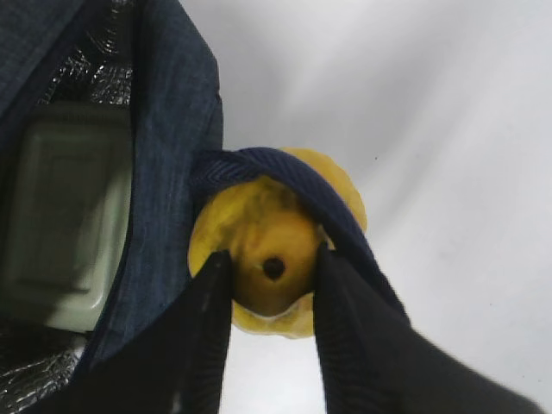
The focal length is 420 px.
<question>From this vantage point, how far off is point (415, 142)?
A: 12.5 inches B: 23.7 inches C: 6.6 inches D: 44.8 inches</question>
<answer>A</answer>
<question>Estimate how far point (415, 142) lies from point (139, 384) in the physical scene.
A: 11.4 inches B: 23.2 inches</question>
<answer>A</answer>
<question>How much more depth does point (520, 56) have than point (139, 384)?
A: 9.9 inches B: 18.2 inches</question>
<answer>A</answer>
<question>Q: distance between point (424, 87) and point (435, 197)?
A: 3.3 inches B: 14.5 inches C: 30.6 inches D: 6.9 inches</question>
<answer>A</answer>
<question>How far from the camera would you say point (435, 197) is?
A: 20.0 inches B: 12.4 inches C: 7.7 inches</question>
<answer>B</answer>
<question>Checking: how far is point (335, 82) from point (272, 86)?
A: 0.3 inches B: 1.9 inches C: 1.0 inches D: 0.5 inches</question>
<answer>B</answer>
